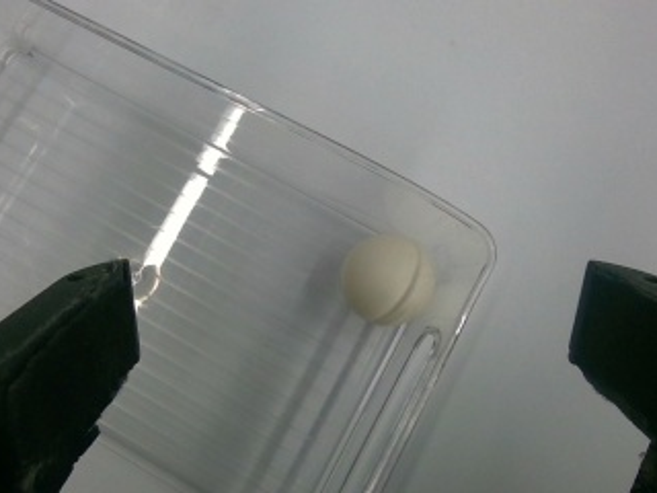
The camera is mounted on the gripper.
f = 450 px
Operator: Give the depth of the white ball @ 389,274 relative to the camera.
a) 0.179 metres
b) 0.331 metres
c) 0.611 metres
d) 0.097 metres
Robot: a)
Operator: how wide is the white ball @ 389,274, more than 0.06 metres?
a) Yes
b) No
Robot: b)
